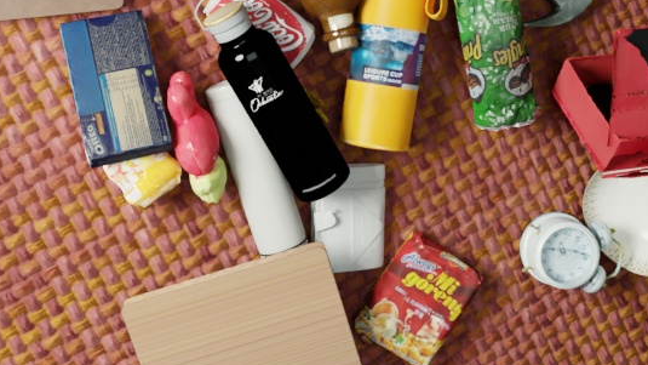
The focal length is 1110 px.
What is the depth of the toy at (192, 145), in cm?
110.8
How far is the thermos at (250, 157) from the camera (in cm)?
114.9
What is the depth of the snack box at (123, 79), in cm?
108.5
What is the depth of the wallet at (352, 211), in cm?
118.9
